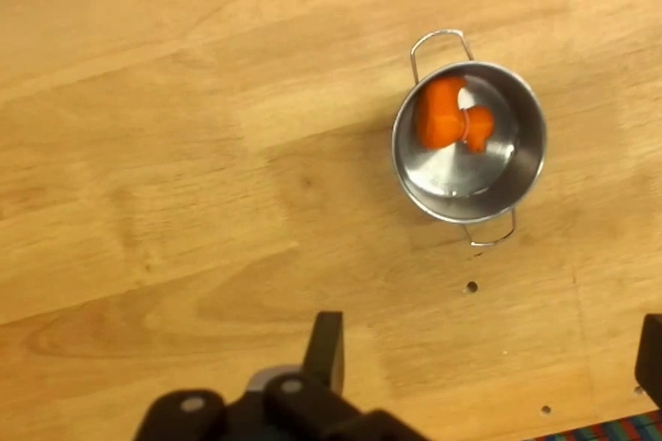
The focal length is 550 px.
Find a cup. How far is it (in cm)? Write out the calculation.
Position in the image: (535, 154)
Endpoints: (417, 206), (511, 71)
Apparent size = sqrt((511 - 417)^2 + (206 - 71)^2) = 165 px
Real size ≈ 10.6 cm
Depth = focal length * real size / apparent size = 550 * 10.6 / 165 = 35.3 cm
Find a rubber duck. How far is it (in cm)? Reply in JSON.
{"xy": [440, 116], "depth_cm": 35.3}
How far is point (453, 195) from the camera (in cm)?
41.0
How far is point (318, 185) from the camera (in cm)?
41.1
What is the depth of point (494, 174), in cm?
40.5
